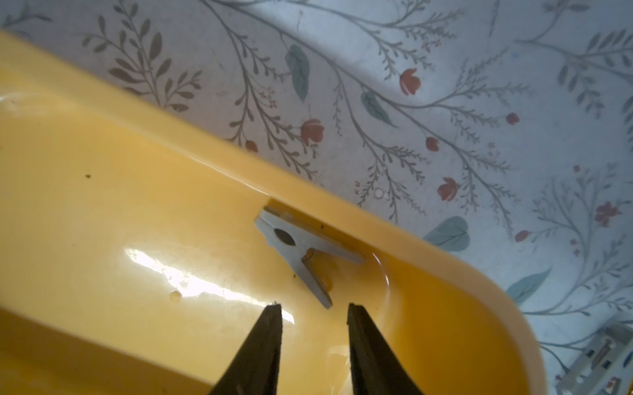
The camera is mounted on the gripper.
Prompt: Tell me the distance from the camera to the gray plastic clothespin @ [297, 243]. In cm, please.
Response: 10.8

